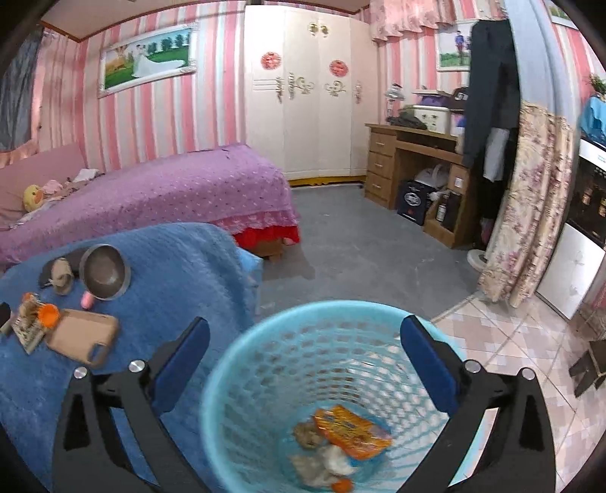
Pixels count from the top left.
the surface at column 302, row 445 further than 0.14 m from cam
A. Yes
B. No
A
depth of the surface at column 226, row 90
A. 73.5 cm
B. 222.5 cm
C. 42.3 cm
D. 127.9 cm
B
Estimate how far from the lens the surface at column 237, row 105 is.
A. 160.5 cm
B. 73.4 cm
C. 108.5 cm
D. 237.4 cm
D
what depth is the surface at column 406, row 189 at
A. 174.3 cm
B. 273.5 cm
A
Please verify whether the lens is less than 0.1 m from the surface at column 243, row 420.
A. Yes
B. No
B
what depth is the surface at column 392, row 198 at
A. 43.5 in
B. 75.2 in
B
